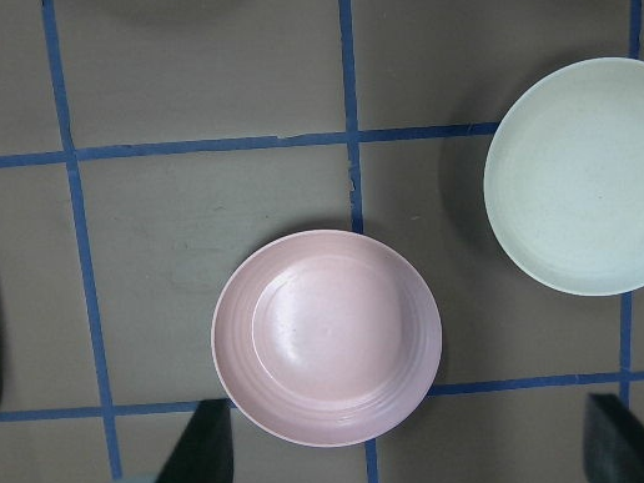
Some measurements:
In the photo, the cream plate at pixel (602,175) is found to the right of the gripper.
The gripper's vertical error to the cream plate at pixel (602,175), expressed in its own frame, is 0.044 metres up.
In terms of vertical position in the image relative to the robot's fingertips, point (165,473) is further down.
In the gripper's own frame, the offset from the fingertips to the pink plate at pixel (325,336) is 0.044 metres to the left, 0.105 metres down and 0.360 metres forward.
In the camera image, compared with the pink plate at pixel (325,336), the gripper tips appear lower.
